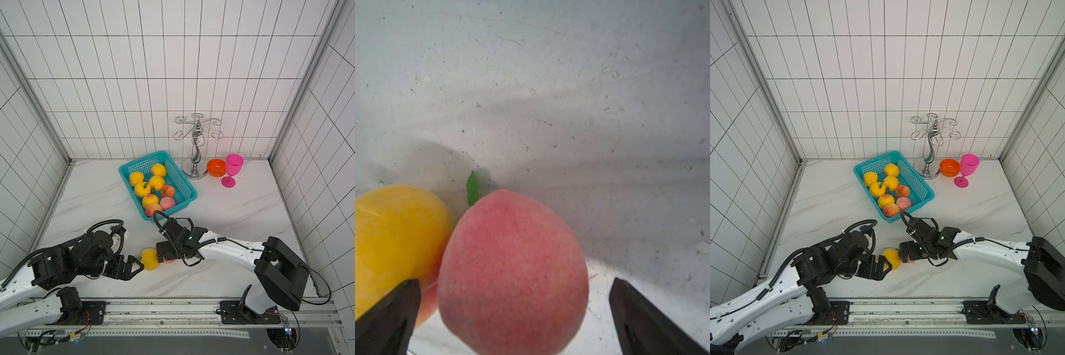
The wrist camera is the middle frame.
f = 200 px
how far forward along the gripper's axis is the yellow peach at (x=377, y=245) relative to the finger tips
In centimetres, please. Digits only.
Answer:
0.8
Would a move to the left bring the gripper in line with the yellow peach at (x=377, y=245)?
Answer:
yes
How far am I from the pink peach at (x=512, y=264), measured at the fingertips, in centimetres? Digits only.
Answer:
2.7
